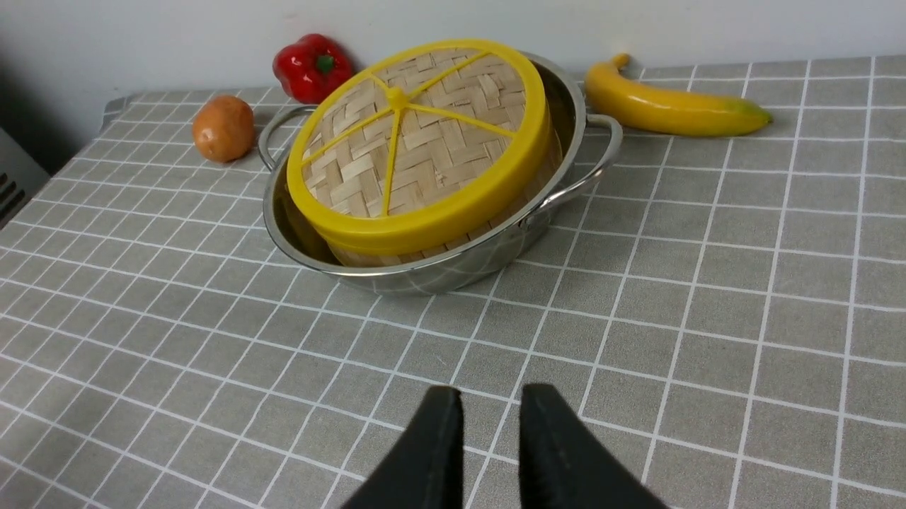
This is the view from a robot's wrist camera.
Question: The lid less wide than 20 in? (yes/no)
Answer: Yes

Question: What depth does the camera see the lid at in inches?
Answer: Around 19.9 in

